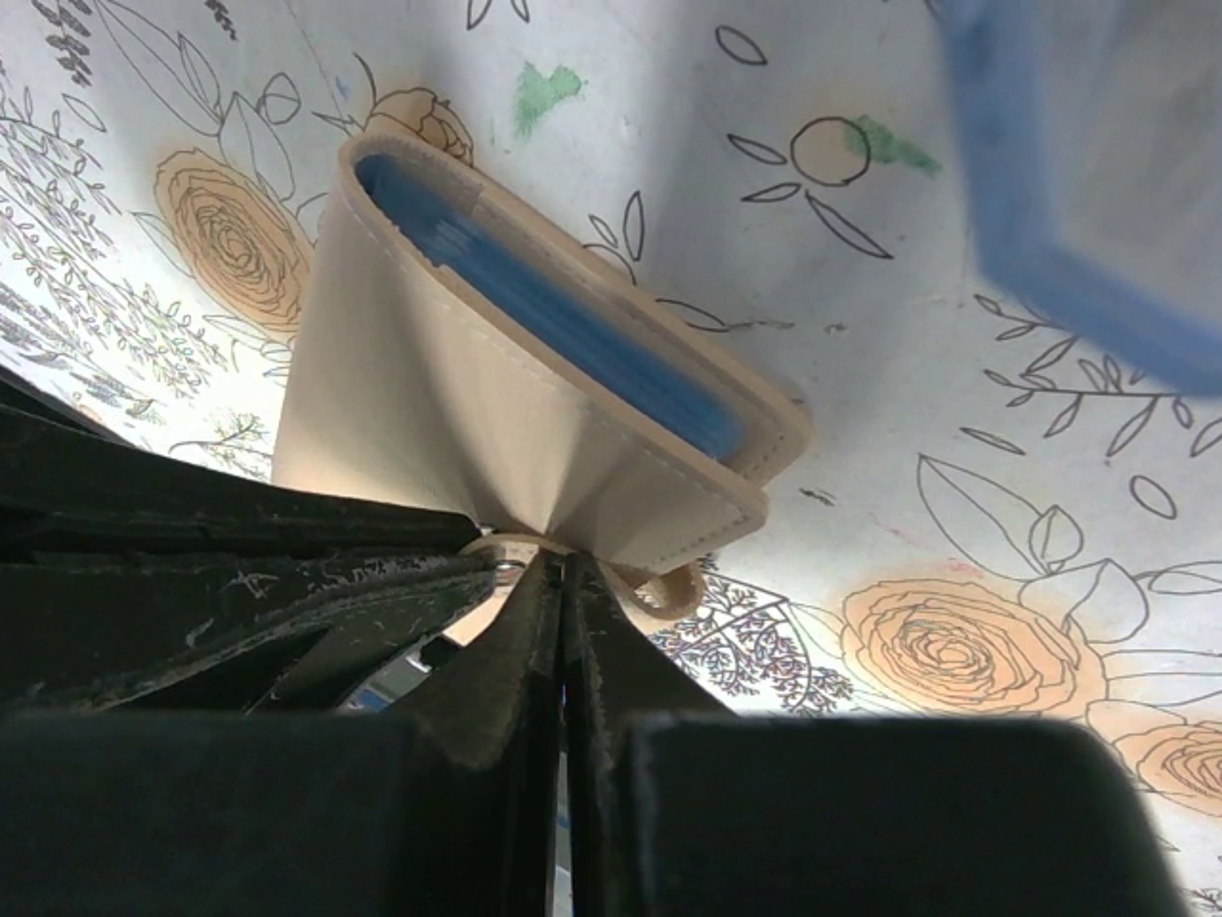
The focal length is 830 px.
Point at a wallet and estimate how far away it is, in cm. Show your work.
Position in the image: (508, 396)
Endpoints: (303, 297), (806, 441)
Apparent size = sqrt((806 - 303)^2 + (441 - 297)^2) = 523 px
True size ≈ 8.0 cm
Depth = focal length * true size / apparent size = 830 * 8.0 / 523 = 12.7 cm
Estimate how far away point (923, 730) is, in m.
0.03
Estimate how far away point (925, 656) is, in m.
0.14
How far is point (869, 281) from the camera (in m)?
0.10
